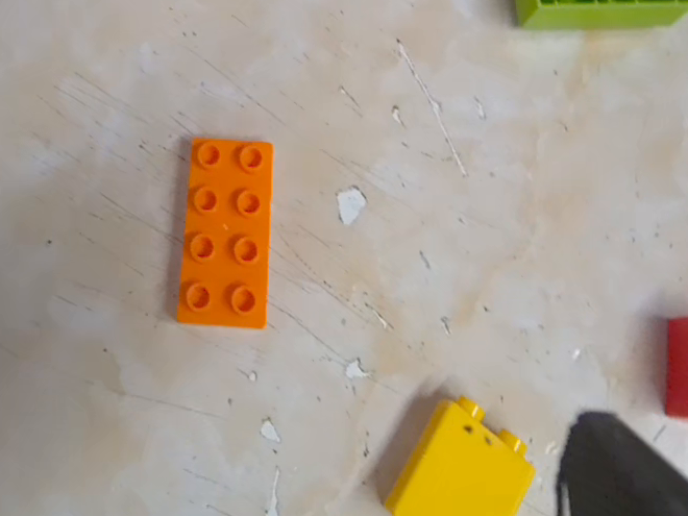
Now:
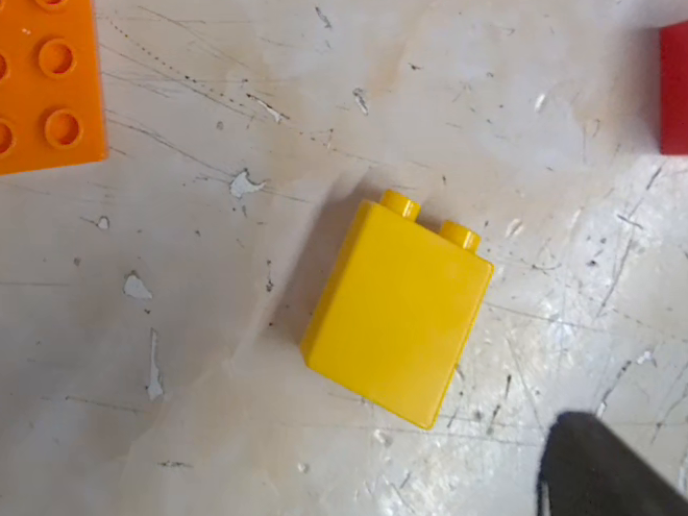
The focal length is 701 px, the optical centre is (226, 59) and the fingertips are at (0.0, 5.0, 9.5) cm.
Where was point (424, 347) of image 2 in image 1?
out of view
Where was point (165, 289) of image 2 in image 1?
[290, 436]
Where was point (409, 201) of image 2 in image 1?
[476, 406]
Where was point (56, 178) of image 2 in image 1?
[226, 336]
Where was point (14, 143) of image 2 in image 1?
[209, 303]
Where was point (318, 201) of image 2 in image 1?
[408, 394]
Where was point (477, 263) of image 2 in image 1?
[523, 466]
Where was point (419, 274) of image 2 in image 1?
[480, 466]
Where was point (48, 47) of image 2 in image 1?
[241, 241]
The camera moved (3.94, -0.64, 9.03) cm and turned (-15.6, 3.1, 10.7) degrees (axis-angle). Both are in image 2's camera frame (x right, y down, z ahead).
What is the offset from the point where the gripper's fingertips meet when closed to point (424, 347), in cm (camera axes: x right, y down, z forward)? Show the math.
Same point in image 1: out of view, so can't triangulate
Depth ≈ 16.0 cm
Right of the camera ≈ 4.5 cm
Down from the camera ≈ 6.2 cm
From the fingertips = (right, down, depth) - fingertips = (4.5, 6.2, 16.0) - (0.0, 5.0, 9.5) = (4.5, 1.2, 6.5) cm
Between the fingers? no
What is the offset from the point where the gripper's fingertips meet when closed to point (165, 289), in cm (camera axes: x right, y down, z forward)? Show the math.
Same point in image 1: (290, 436)
Lens distortion: small
Corrected for the turn = (290, 436) rotated by (15.6, -3.1, -10.7) degrees = (293, 204)
Parallax in x = 293 - 165 = 128 px
Pixels from centre = 293 - 226 = 67 px
Depth = (focal length · move right - pixels from centre · move ahead) / parallax = (701 · 3.94 - 67 · 9.03) / 128 = (2761.94 - 605.01) / 128 = 2156.93 / 128 = 16.9 cm
Right of the camera ≈ -1.5 cm
Down from the camera ≈ 5.2 cm
From the fingertips = (right, down, depth) - fingertips = (-1.5, 5.2, 16.9) - (0.0, 5.0, 9.5) = (-1.5, 0.2, 7.4) cm
Between the fingers? no
